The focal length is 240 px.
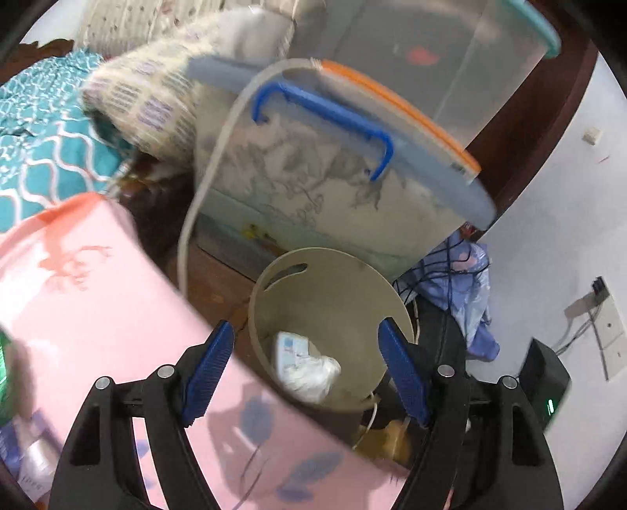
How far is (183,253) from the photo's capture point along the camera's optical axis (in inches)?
10.53

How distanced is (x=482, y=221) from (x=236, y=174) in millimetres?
332

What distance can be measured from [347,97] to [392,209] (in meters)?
0.142

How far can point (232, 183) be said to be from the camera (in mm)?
332

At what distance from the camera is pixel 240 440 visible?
14.5cm

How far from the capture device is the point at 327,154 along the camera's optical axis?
256 mm

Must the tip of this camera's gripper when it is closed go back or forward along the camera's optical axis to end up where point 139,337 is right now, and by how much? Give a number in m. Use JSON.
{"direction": "forward", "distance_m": 0.036}

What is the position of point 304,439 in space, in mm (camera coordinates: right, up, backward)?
(-3, -145, -160)

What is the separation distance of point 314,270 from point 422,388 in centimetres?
29.2

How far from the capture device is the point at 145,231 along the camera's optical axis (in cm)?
35.2

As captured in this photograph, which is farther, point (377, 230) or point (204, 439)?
point (377, 230)

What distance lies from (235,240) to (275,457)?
14.13 inches

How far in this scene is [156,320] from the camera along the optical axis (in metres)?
0.183

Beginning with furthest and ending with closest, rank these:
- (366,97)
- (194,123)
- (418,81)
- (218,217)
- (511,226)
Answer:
1. (511,226)
2. (218,217)
3. (194,123)
4. (418,81)
5. (366,97)

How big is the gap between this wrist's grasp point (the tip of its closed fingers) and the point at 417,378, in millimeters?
71

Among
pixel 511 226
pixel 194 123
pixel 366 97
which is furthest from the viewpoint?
pixel 511 226

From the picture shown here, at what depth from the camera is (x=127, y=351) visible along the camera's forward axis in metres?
0.154

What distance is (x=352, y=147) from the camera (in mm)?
214

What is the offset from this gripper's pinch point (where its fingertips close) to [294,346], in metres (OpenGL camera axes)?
(-0.024, -0.113, -0.278)

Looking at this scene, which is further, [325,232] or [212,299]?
[212,299]

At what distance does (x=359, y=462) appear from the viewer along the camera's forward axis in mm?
155

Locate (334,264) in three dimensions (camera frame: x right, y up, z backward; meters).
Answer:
(0.038, -0.002, -0.350)

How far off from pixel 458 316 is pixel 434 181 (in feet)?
1.861

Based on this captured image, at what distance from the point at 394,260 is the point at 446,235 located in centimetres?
8.8

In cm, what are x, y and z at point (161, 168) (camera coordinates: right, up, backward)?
(-29.6, 19.2, -39.4)

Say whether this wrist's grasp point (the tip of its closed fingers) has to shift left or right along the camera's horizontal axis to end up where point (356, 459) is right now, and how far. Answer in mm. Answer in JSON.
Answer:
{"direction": "right", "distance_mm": 43}

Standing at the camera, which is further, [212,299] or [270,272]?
[212,299]
